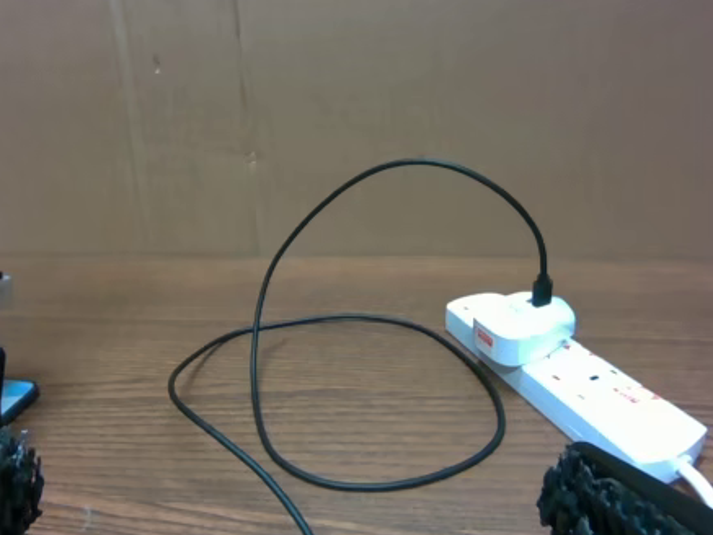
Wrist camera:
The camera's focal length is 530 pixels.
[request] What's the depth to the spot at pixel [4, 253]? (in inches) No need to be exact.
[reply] 27 inches
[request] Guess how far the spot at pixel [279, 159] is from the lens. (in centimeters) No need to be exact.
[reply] 60 centimeters
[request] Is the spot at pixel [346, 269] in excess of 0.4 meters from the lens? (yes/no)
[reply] yes
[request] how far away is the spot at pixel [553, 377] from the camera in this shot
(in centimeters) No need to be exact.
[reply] 38 centimeters
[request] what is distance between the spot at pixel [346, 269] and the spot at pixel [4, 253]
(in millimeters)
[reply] 476 millimeters
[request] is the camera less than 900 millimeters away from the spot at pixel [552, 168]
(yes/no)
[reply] yes
